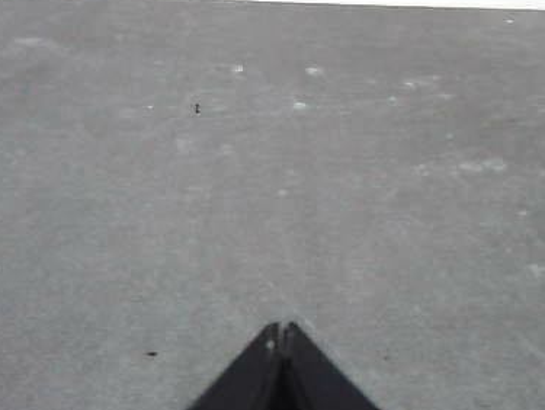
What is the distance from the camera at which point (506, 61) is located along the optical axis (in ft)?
1.895

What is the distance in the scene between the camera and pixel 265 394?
0.105 m

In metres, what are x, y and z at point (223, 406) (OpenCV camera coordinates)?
(-0.007, 0.029, 0.095)

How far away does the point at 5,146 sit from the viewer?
41.4cm

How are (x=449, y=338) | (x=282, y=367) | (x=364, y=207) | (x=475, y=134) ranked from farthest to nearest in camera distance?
(x=475, y=134) > (x=364, y=207) > (x=449, y=338) > (x=282, y=367)

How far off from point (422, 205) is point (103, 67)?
0.288 m

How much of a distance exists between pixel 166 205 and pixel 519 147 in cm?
24.1

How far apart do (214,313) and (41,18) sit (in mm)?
433

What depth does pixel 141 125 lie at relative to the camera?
44.6cm

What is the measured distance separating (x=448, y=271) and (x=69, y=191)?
212 millimetres

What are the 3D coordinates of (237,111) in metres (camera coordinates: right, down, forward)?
(-0.025, -0.067, 0.473)

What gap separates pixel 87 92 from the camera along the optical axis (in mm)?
487

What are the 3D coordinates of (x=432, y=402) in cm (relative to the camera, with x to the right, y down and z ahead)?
(6.3, 7.8, 26.0)

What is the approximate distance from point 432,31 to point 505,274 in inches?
14.54

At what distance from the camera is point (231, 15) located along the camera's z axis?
654mm

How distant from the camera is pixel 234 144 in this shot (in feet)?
1.413

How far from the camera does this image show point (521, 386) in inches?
10.59

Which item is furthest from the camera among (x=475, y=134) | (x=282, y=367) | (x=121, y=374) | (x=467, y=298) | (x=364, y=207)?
(x=475, y=134)

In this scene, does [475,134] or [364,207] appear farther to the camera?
[475,134]

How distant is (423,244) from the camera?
0.348 metres

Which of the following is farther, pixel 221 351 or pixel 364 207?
pixel 364 207

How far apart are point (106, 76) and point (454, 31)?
336mm

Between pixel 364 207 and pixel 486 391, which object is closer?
pixel 486 391
